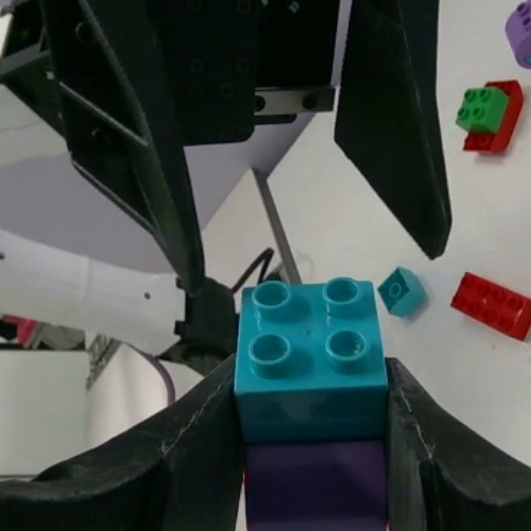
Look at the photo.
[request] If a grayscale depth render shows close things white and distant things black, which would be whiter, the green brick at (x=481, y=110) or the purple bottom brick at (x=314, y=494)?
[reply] the purple bottom brick
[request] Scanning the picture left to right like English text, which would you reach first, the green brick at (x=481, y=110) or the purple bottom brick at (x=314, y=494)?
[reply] the purple bottom brick
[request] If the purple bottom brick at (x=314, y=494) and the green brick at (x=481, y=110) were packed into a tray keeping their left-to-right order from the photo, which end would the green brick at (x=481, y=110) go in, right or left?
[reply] right
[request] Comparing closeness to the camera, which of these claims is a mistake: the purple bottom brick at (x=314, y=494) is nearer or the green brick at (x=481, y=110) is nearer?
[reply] the green brick is nearer
